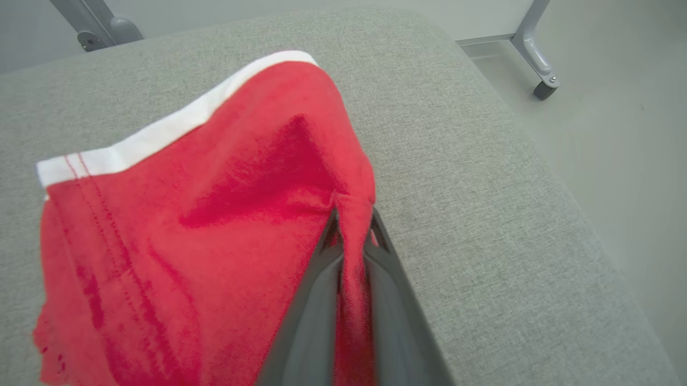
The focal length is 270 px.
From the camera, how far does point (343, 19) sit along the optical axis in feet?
0.87

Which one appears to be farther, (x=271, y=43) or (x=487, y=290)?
(x=271, y=43)

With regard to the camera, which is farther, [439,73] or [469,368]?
[439,73]

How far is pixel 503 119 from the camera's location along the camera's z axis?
229 mm

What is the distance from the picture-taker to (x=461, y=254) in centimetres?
17.3

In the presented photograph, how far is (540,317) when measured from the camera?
0.16 meters

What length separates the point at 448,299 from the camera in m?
0.16

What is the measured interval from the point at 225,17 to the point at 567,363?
0.62 m

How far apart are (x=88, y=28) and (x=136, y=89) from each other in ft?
1.26

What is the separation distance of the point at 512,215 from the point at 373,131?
119 mm

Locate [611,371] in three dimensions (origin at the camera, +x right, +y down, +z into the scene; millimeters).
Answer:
(161, 107, 147)

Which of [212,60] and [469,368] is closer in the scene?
[469,368]

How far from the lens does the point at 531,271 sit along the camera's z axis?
6.83 inches

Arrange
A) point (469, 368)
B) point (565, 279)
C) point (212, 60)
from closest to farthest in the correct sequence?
point (469, 368) → point (565, 279) → point (212, 60)

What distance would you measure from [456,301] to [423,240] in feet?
0.13

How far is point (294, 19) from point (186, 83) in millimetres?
133

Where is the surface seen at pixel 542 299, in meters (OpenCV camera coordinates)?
(0.129, 0.069, 0.166)

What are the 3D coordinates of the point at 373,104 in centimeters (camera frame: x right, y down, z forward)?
(2.6, -7.2, 21.9)

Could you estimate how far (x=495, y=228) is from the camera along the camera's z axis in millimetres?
184

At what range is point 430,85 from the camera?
238mm

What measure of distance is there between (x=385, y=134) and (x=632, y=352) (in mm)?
214

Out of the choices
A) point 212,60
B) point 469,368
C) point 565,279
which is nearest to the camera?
point 469,368

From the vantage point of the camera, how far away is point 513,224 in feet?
0.61
